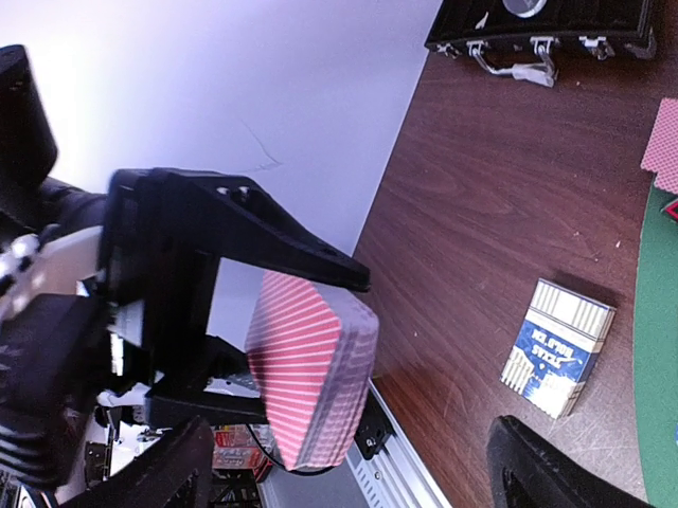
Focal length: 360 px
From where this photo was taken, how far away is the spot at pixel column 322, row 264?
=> 13 cm.
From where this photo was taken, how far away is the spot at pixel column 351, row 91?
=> 51 cm.
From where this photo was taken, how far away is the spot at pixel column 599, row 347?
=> 21 cm.
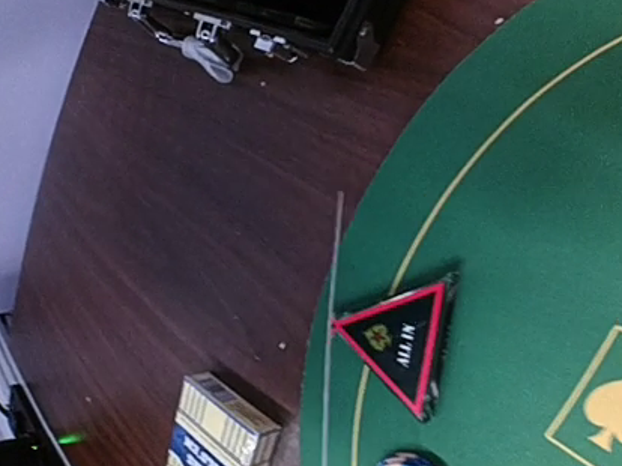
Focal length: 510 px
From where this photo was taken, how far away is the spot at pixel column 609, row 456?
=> 17 cm.
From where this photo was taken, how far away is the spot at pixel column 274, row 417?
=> 28 cm.
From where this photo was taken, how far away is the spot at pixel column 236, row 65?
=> 31 cm.
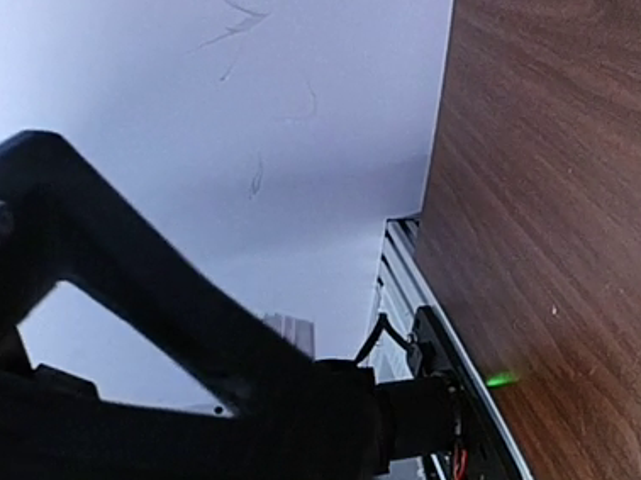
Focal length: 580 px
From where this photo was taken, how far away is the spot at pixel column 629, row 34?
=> 24 cm.
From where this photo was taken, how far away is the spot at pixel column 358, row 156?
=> 55 cm.
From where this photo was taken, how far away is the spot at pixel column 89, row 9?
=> 42 cm.
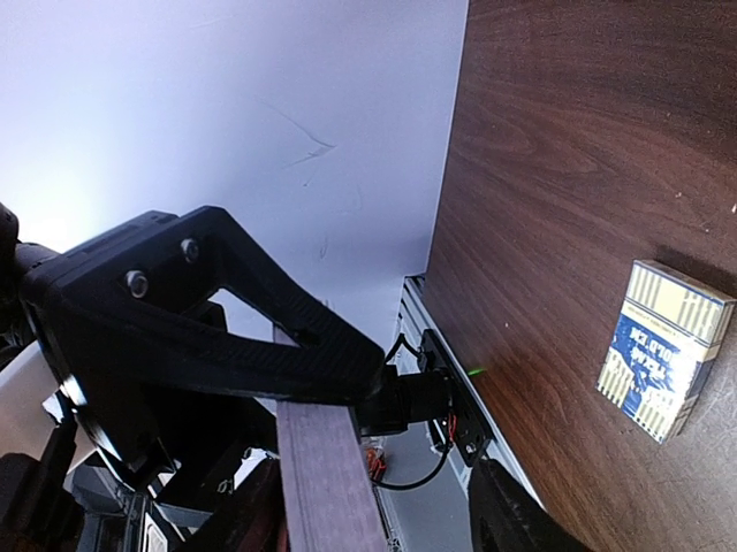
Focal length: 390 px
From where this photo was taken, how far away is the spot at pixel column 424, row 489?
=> 57 cm.
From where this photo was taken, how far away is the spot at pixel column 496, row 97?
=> 36 cm.
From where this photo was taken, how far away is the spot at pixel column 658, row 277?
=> 18 cm.
